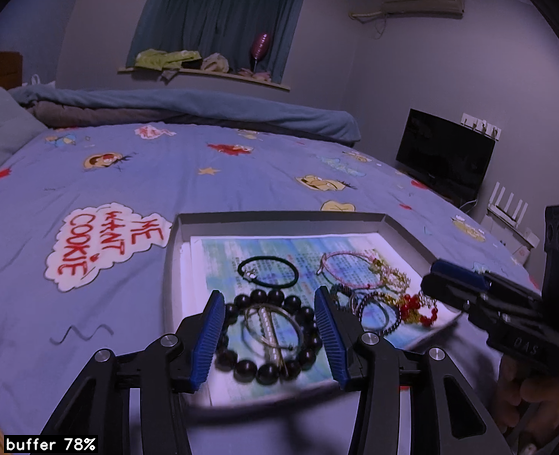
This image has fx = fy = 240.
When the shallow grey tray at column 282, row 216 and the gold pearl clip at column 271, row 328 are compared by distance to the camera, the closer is the gold pearl clip.
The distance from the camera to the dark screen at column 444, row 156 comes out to 48.3 inches.
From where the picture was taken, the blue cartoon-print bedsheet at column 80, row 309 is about 5.0 inches away.
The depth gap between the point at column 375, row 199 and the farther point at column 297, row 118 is 21.7 inches.
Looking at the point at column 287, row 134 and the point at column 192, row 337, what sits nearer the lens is the point at column 192, row 337.
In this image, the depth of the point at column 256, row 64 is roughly 87.7 inches.
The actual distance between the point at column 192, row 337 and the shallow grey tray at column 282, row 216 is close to 8.2 inches.
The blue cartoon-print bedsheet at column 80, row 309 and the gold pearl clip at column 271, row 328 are 6.2 inches apart.
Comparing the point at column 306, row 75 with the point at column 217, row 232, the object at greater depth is the point at column 306, row 75.
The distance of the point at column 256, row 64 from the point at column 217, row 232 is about 107.6 inches.
